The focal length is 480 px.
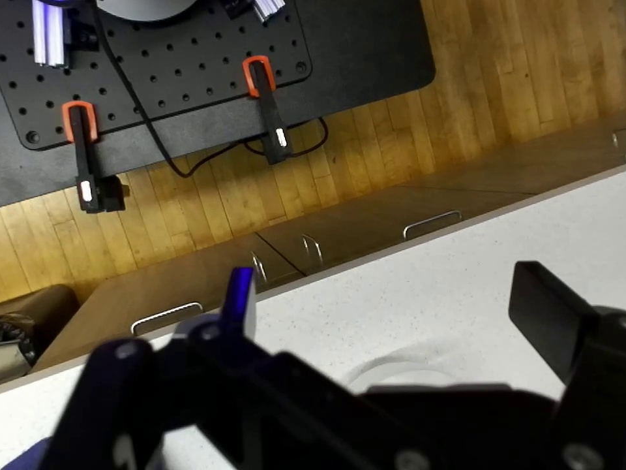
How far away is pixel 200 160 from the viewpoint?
4.574 feet

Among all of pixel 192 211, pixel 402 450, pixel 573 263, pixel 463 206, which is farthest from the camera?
pixel 192 211

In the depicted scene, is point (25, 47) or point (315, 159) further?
point (315, 159)

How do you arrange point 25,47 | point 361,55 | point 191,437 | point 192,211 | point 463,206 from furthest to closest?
point 192,211 → point 463,206 → point 191,437 → point 361,55 → point 25,47

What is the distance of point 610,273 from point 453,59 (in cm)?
103.9

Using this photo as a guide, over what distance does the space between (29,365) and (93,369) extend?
93.2cm

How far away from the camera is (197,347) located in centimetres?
10.7

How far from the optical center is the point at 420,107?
1.53 m

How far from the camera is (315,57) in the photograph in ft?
1.68

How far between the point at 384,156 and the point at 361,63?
1.01 meters

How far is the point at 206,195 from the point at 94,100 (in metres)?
0.96

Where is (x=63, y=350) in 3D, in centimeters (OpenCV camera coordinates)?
(-38.5, 17.8, 72.2)

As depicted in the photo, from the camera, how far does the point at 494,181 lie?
3.494 ft

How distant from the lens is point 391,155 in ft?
5.02

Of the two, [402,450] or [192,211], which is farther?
[192,211]

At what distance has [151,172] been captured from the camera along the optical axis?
53.75 inches

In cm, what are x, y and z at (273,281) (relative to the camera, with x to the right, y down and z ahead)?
(-6.4, 7.4, 76.9)

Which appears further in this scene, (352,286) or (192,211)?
(192,211)

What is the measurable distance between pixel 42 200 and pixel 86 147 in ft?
3.33

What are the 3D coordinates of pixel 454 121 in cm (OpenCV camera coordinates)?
(45.9, -36.9, 156.7)

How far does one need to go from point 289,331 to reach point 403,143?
42.07 inches

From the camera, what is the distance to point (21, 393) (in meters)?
0.54

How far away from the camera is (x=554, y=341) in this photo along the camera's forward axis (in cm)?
13.6
